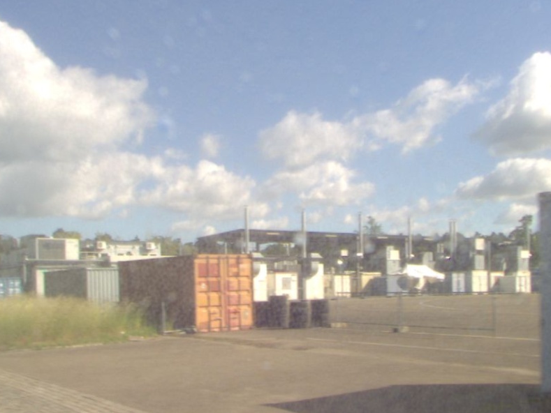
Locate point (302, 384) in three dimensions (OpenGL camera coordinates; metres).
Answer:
(0.41, -2.63, -10.33)

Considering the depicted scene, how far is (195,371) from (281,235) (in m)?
63.8

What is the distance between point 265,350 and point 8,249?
4944 centimetres

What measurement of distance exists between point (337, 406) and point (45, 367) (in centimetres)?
733

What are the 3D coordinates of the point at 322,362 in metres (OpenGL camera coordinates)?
(0.90, -2.91, -13.10)

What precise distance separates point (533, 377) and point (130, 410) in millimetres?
6302

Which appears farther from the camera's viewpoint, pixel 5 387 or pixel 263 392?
pixel 5 387

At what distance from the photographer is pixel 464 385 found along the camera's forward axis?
10.0 metres

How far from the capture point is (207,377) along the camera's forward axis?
11280 mm

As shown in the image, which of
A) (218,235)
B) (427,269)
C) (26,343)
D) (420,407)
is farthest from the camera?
(427,269)

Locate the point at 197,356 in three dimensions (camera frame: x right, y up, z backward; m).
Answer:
(-1.70, -3.12, -14.54)

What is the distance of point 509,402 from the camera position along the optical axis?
27.7 feet

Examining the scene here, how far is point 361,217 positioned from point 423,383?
6701 centimetres

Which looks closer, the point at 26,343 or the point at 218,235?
the point at 26,343

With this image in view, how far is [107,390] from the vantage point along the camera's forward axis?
33.3ft

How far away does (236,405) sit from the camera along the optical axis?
870cm

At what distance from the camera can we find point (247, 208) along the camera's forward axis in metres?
67.6

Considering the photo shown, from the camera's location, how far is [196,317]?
74.0 feet

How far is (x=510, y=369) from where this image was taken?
39.4 ft

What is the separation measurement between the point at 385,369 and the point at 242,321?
12.1 m

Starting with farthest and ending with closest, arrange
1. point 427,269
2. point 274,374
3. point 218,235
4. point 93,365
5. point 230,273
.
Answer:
point 427,269 → point 218,235 → point 230,273 → point 93,365 → point 274,374

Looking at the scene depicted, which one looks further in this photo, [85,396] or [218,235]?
[218,235]

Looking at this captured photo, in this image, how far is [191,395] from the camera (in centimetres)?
940
